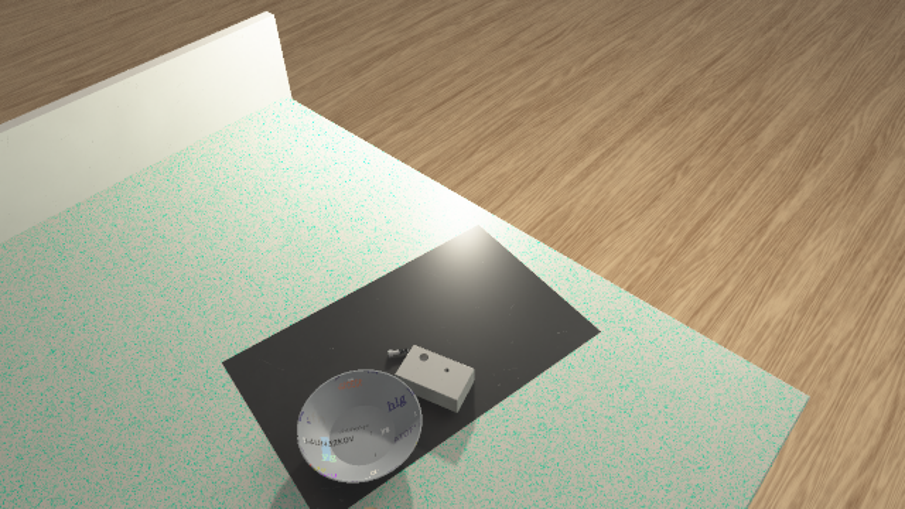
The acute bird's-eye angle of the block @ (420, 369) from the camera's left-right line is 26 degrees.
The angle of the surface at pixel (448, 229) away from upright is 90 degrees.
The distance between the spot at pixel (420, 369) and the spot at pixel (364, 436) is 9 cm.
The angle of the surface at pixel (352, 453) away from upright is 90 degrees.
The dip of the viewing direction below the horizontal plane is 46 degrees.
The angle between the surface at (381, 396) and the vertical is 52 degrees.
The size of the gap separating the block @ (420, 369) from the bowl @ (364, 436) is 1 cm.
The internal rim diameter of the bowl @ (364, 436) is 12 cm.
